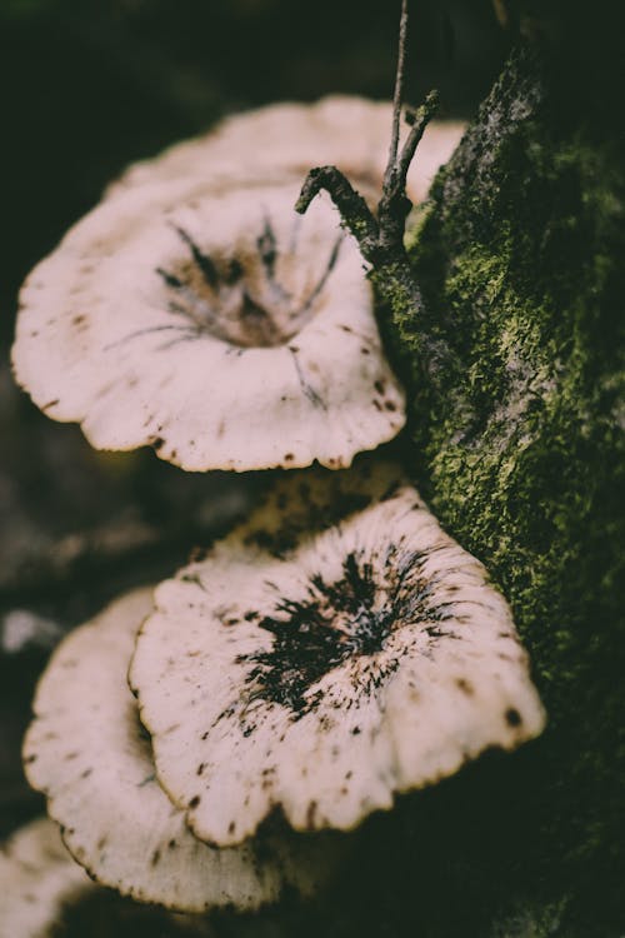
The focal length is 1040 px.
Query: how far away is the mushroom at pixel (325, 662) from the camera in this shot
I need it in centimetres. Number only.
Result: 22.0
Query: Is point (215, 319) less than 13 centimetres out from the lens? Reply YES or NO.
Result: NO
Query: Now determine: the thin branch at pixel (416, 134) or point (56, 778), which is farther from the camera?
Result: point (56, 778)
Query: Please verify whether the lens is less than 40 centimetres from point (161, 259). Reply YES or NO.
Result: YES
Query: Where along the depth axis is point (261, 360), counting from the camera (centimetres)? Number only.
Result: 22.9
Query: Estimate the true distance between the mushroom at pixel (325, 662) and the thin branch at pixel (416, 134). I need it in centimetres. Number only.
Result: 11.0
